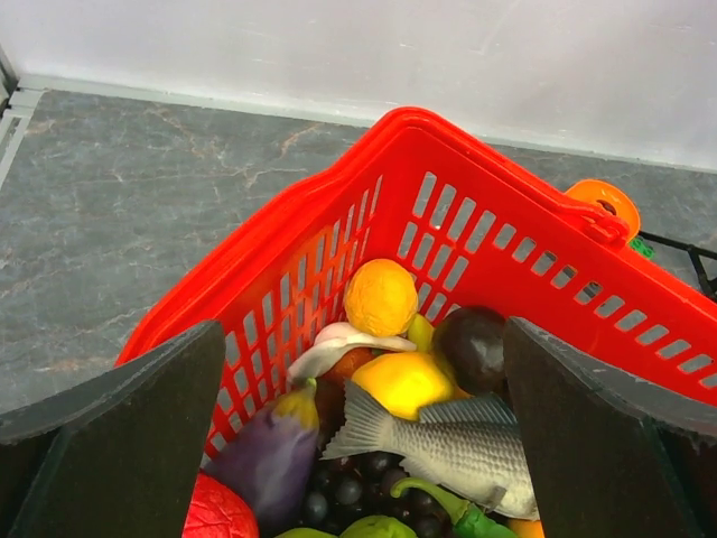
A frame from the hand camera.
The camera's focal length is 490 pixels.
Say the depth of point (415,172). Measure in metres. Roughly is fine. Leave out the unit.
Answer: 0.33
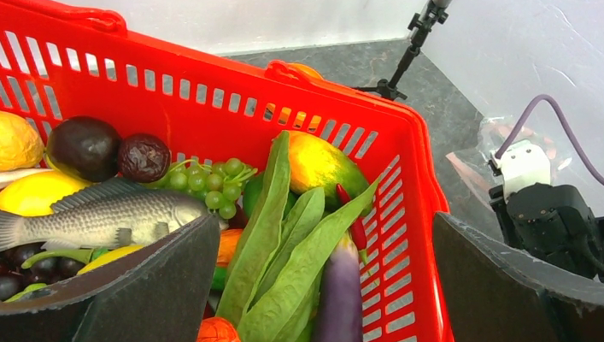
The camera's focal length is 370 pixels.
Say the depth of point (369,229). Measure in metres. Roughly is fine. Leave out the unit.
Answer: 0.40
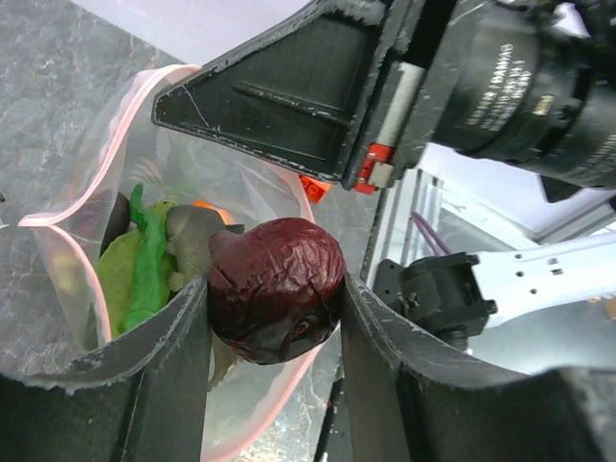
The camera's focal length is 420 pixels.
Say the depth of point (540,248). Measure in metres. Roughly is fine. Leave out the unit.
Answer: 0.39
